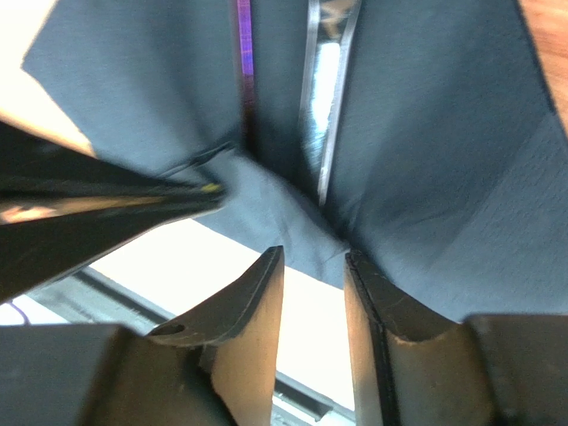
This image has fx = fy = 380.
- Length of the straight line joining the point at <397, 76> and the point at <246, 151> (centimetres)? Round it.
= 7
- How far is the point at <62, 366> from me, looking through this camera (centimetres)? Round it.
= 3
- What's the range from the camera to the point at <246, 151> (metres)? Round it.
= 0.16
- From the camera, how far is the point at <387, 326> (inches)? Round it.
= 3
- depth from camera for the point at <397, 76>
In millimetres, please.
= 113
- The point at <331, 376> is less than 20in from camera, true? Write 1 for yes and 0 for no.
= 1
